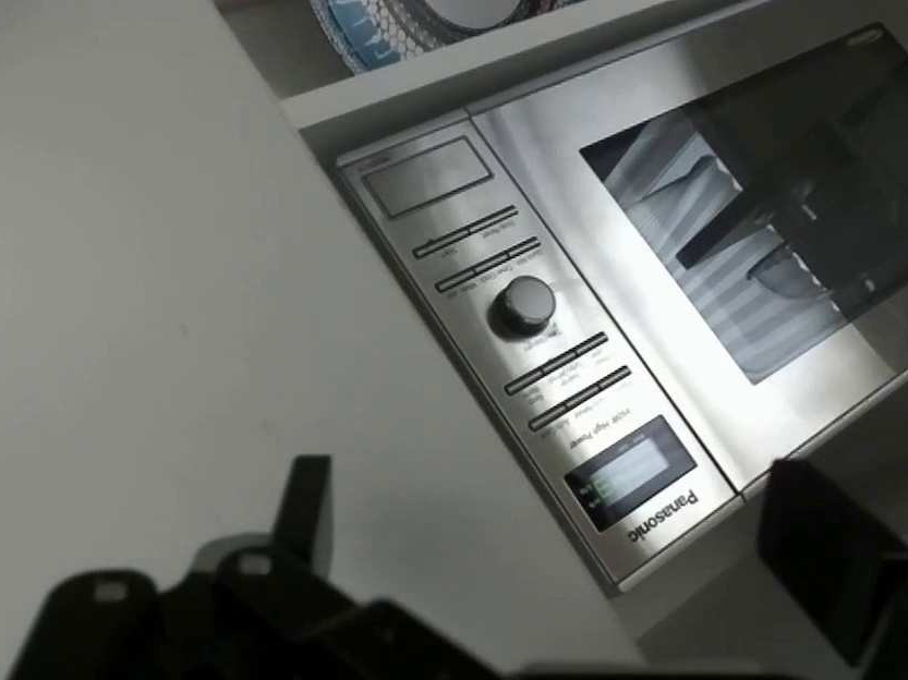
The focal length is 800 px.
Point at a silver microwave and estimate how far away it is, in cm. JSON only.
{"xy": [701, 232], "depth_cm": 46.5}
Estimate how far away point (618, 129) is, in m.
0.47
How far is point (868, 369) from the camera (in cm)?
45.8
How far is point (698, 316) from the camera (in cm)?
44.2
